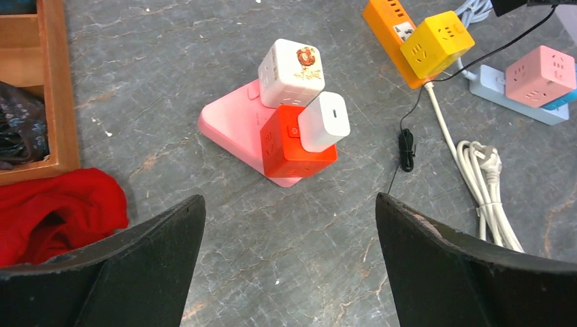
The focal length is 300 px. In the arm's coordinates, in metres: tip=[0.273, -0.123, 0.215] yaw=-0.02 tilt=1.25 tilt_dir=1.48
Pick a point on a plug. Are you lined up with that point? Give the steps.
Plug: pixel (291, 76)
Spot straight below the gripper: (253, 242)
Error right in the picture ~ 0.024 m
Error up in the picture ~ 0.158 m
Picture right, in the arm's axes = (cos(yaw), sin(yaw)) = (cos(-0.02), sin(-0.02)) = (1.000, -0.020)
Picture up, in the arm's axes = (-sin(yaw), cos(yaw)) = (0.020, 1.000)
Move = error right * picture right + error up * picture up = 0.024 * (1.000, -0.020) + 0.158 * (0.020, 1.000) = (0.027, 0.158) m
New position = tip + move = (0.273, -0.123) + (0.027, 0.158) = (0.300, 0.035) m
Distance to move = sqrt(0.027**2 + 0.158**2) = 0.160 m
Lined up (within 0.02 m)? 0.160 >= 0.02, so no
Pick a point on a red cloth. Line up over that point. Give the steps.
Red cloth: pixel (62, 211)
Spot straight below the gripper: (253, 242)
Error right in the picture ~ -0.173 m
Error up in the picture ~ 0.017 m
Picture right, in the arm's axes = (cos(yaw), sin(yaw)) = (cos(-0.02), sin(-0.02)) = (1.000, -0.020)
Picture up, in the arm's axes = (-sin(yaw), cos(yaw)) = (0.020, 1.000)
Move = error right * picture right + error up * picture up = -0.173 * (1.000, -0.020) + 0.017 * (0.020, 1.000) = (-0.173, 0.020) m
New position = tip + move = (0.273, -0.123) + (-0.173, 0.020) = (0.100, -0.103) m
Distance to move = sqrt((-0.173)**2 + 0.020**2) = 0.174 m
Lined up to begin with (within 0.02 m)? 0.174 >= 0.02, so no
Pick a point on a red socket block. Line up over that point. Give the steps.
Red socket block: pixel (287, 161)
Spot straight below the gripper: (253, 242)
Error right in the picture ~ 0.021 m
Error up in the picture ~ 0.064 m
Picture right, in the arm's axes = (cos(yaw), sin(yaw)) = (cos(-0.02), sin(-0.02)) = (1.000, -0.020)
Picture up, in the arm's axes = (-sin(yaw), cos(yaw)) = (0.020, 1.000)
Move = error right * picture right + error up * picture up = 0.021 * (1.000, -0.020) + 0.064 * (0.020, 1.000) = (0.022, 0.064) m
New position = tip + move = (0.273, -0.123) + (0.022, 0.064) = (0.295, -0.059) m
Distance to move = sqrt(0.022**2 + 0.064**2) = 0.068 m
Lined up to begin with (within 0.02 m)? 0.068 >= 0.02, so no
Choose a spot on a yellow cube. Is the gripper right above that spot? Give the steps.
Yellow cube: pixel (439, 42)
Spot straight below the gripper: (253, 242)
Error right in the picture ~ 0.221 m
Error up in the picture ~ 0.243 m
Picture right, in the arm's axes = (cos(yaw), sin(yaw)) = (cos(-0.02), sin(-0.02)) = (1.000, -0.020)
Picture up, in the arm's axes = (-sin(yaw), cos(yaw)) = (0.020, 1.000)
Move = error right * picture right + error up * picture up = 0.221 * (1.000, -0.020) + 0.243 * (0.020, 1.000) = (0.226, 0.239) m
New position = tip + move = (0.273, -0.123) + (0.226, 0.239) = (0.499, 0.116) m
Distance to move = sqrt(0.226**2 + 0.239**2) = 0.329 m
Lined up (within 0.02 m)? 0.329 >= 0.02, so no
